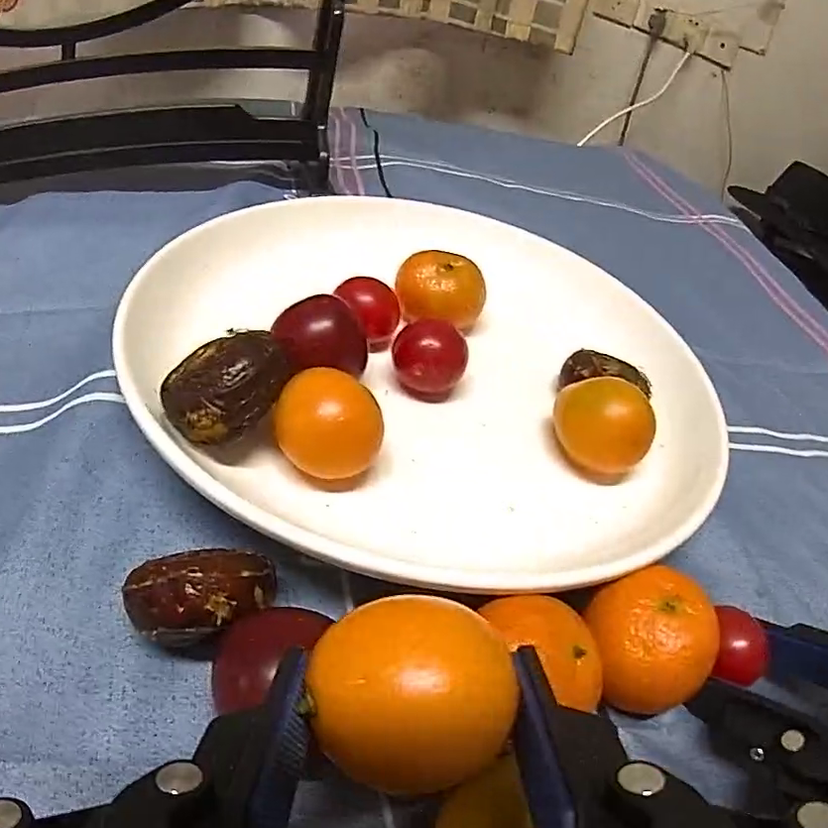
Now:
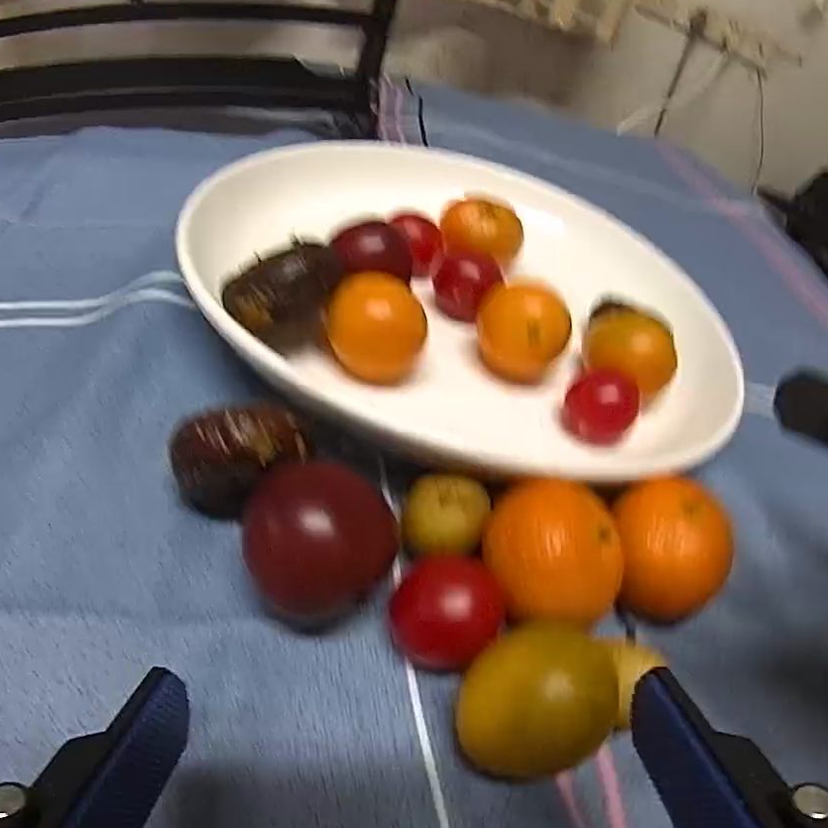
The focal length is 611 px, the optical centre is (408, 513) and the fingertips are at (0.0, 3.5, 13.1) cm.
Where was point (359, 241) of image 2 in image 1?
[305, 325]
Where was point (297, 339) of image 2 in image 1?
[247, 446]
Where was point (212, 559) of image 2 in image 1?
[178, 700]
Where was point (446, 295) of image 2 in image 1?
[406, 369]
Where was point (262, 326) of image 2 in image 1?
[208, 436]
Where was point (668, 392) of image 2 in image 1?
[648, 459]
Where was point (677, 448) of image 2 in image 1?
[656, 536]
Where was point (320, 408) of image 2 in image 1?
[274, 535]
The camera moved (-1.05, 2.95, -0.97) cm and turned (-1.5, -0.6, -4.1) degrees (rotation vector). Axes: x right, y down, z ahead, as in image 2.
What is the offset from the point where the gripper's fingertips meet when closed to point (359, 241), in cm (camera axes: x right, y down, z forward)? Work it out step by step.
Match in image 1: (305, 325)
Lens distortion: too large to triangulate
Estimated depth ≈ 21.6 cm
Right of the camera ≈ -1.9 cm
Down from the camera ≈ -10.4 cm
Offset = (right, down, depth) − fingertips = (-1.9, -10.4, 21.6) − (0.0, 3.5, 13.1) = (-1.9, -13.9, 8.5) cm
Between the fingers? no
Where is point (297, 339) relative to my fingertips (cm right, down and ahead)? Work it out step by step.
Match in image 1: (247, 446)
Lens distortion: small
Corrected for the turn = (247, 446) rotated by (1.5, 0.6, 4.1) degrees = (259, 419)
Disparity in y = 419 − 339 = 80 px
Pixels from centre = 419 − 513 = -94 px
Depth = (focal length × move down − pixels from centre × move ahead) / disparity = (611 × 2.95 − (-94) × (-0.97)) / 80 = (1802.45 − 91.18) / 80 = 1711.27 / 80 = 21.4 cm
Right of the camera ≈ -4.0 cm
Down from the camera ≈ -6.4 cm
Offset = (right, down, depth) − fingertips = (-4.0, -6.4, 21.4) − (0.0, 3.5, 13.1) = (-4.0, -9.9, 8.3) cm
Between the fingers? no
